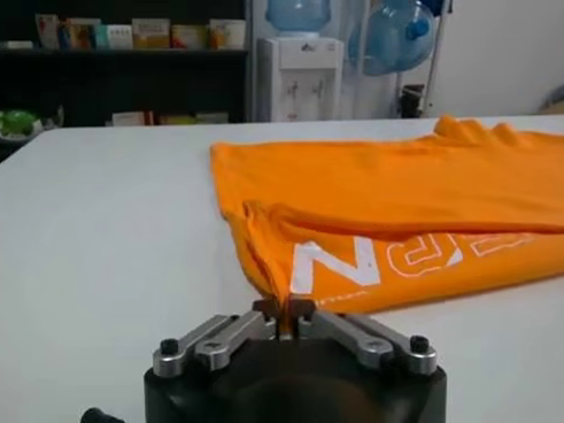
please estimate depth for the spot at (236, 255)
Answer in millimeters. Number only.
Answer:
277
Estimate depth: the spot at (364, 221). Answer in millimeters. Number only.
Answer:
316
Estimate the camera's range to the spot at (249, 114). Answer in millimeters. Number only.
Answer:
1753
